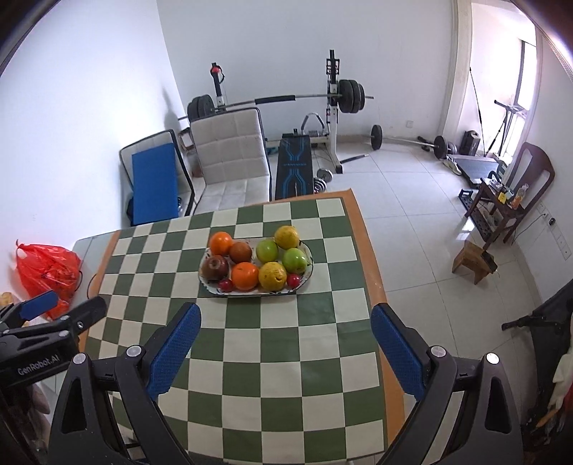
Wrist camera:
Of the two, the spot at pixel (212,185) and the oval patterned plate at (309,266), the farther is the spot at pixel (212,185).
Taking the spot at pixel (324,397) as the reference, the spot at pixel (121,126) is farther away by 0.629 meters.
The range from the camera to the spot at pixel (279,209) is 0.637 meters.
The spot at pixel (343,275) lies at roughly 0.492 meters from the camera.
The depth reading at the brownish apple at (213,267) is 0.464 meters.
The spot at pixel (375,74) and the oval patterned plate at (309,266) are 2.205 meters apart.
